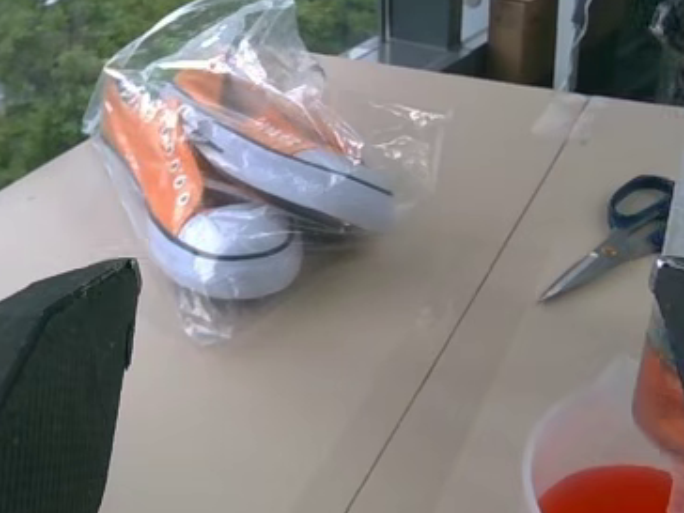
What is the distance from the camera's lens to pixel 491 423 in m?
0.37

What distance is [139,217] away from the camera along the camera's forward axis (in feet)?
1.62

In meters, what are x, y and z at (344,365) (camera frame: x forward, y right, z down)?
(0.410, 0.001, 0.060)

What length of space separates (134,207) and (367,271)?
16.4 centimetres

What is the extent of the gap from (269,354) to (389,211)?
0.12 metres

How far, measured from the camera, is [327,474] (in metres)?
0.35

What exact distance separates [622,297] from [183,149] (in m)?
0.28

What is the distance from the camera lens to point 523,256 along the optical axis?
0.49 m

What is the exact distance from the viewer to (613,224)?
50.6cm

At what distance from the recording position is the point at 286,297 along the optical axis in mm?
457

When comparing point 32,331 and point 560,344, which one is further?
point 560,344

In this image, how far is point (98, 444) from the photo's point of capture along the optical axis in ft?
0.27

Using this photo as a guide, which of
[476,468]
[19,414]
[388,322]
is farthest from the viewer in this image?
[388,322]

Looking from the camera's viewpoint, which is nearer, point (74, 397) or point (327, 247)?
point (74, 397)

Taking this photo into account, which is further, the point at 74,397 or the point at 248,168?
the point at 248,168

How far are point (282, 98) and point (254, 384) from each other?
0.569 feet

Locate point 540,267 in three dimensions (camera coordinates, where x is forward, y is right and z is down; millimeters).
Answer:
(477, 127, 7)

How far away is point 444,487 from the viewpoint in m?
0.34

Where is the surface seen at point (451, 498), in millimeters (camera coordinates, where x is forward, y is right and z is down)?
(334, 49, 108)

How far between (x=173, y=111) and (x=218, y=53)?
2.25 inches

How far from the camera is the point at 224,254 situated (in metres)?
0.42

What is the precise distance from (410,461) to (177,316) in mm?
170

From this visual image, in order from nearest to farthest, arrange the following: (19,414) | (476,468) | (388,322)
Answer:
(19,414)
(476,468)
(388,322)
